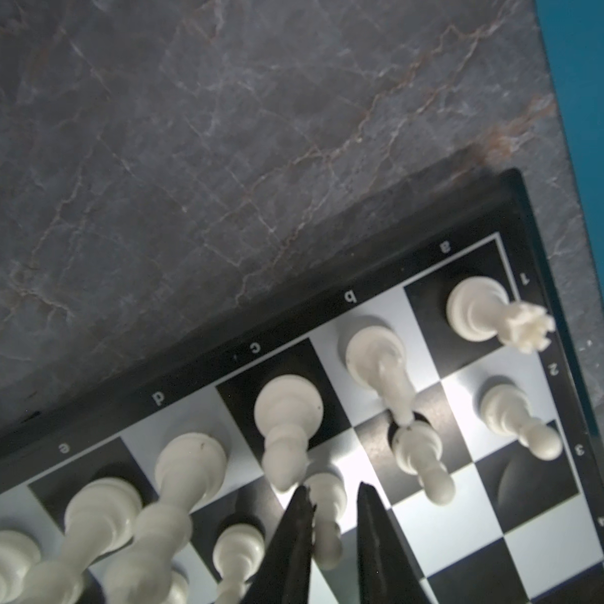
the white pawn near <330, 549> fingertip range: 0.01 metres.
